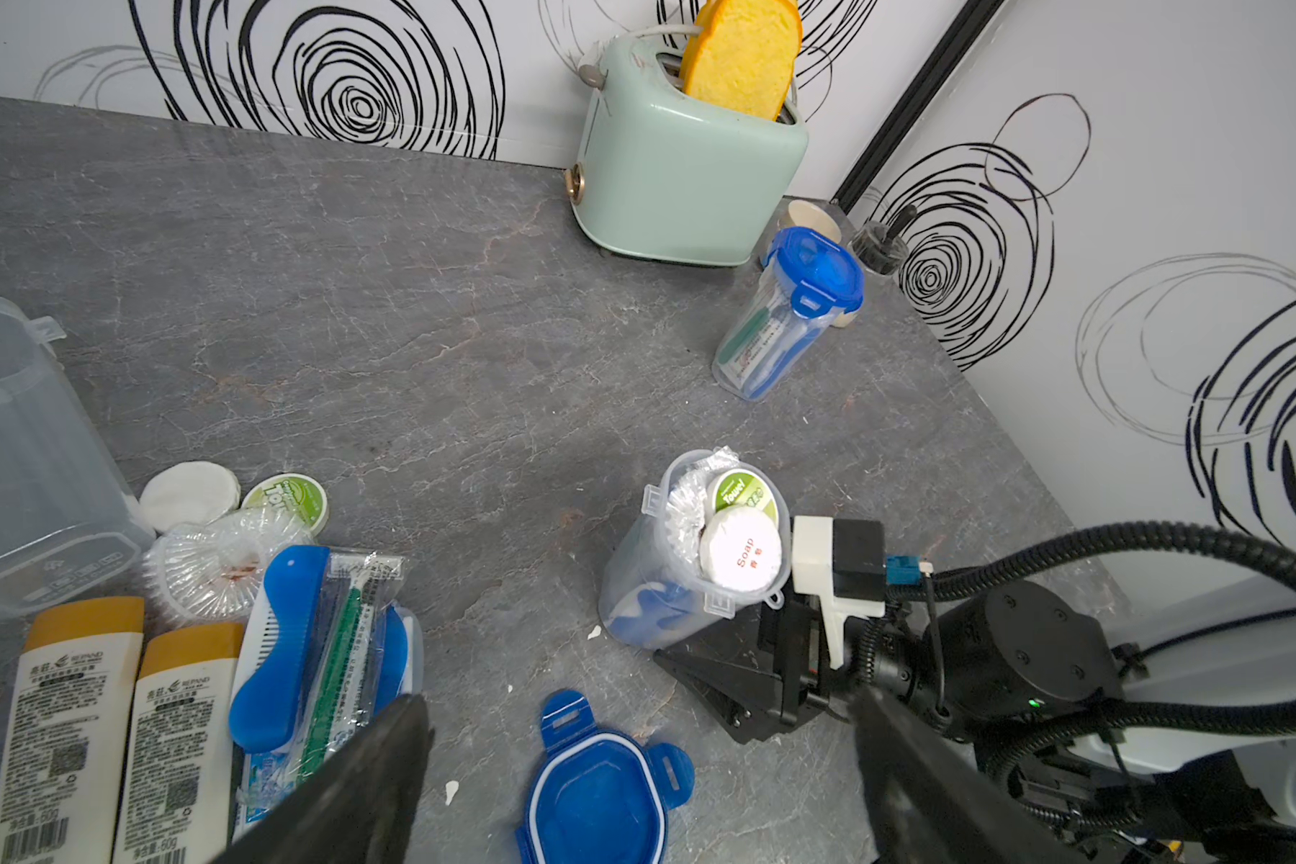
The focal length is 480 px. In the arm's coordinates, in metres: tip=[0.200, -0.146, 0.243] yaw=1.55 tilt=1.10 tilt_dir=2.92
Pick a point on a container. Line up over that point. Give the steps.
Container: at (78, 538)
Spot straight below the gripper: (493, 760)
Offset right in the image ≈ -0.211 m
Offset up in the image ≈ 0.081 m
Image right, in the arm's axes = (cos(yaw), sin(yaw)) = (cos(1.55), sin(1.55)) = (0.021, 1.000)
Image up, in the arm's axes = (-sin(yaw), cos(yaw)) = (-1.000, 0.021)
Move = offset right × image right + offset up × image up = -0.211 × (0.021, 1.000) + 0.081 × (-1.000, 0.021) = (-0.085, -0.209) m
Goal = tip + move = (0.200, -0.146) + (-0.085, -0.209) = (0.115, -0.355) m
Distance to move = √((-0.085)² + (-0.209)²) = 0.226 m
Lined up before moving (within 0.02 m)? 0.226 ≥ 0.02, so no
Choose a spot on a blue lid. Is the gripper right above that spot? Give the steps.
Blue lid: at (822, 271)
Spot straight below the gripper: (493, 760)
Offset right in the image ≈ 0.202 m
Offset up in the image ≈ 0.323 m
Image right, in the arm's axes = (cos(yaw), sin(yaw)) = (cos(1.55), sin(1.55)) = (0.021, 1.000)
Image up, in the arm's axes = (-sin(yaw), cos(yaw)) = (-1.000, 0.021)
Move = offset right × image right + offset up × image up = 0.202 × (0.021, 1.000) + 0.323 × (-1.000, 0.021) = (-0.319, 0.209) m
Goal = tip + move = (0.200, -0.146) + (-0.319, 0.209) = (-0.119, 0.063) m
Distance to move = √((-0.319)² + 0.209²) = 0.381 m
Lined up (within 0.02 m)? 0.381 ≥ 0.02, so no
